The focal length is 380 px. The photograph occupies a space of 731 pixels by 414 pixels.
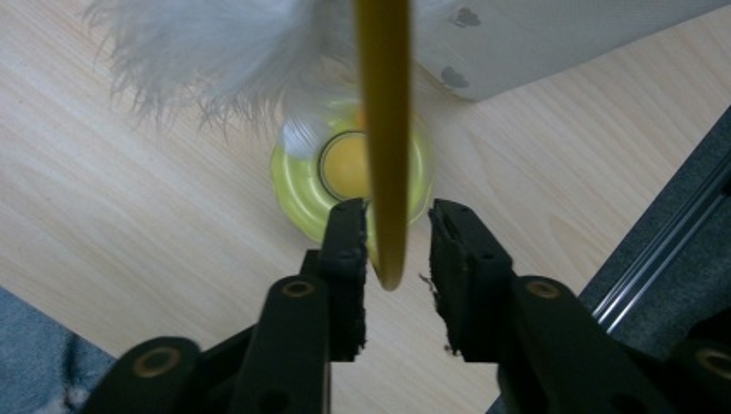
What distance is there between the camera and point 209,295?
24.1 cm

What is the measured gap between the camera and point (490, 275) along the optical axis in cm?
7.5

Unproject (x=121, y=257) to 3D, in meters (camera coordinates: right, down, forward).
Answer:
(-0.151, 0.032, 0.232)

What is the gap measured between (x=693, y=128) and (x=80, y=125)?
1.376 feet

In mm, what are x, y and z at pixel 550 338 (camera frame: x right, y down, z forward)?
(29, 21, 58)

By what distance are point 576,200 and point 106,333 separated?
12.98 inches

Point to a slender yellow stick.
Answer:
(385, 130)

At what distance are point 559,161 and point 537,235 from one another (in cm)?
5.5

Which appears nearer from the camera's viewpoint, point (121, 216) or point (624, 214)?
point (121, 216)

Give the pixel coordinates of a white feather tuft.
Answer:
[204,52]

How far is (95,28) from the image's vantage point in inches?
8.59

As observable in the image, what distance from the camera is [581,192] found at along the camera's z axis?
27.0cm

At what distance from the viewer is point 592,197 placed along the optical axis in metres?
0.27

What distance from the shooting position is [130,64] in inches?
8.68

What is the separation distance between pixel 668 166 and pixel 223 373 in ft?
1.10

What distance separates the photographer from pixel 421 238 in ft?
0.84

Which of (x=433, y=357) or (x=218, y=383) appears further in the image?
(x=433, y=357)

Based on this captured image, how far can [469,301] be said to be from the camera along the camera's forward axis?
7.7cm

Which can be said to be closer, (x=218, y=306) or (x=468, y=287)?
(x=468, y=287)
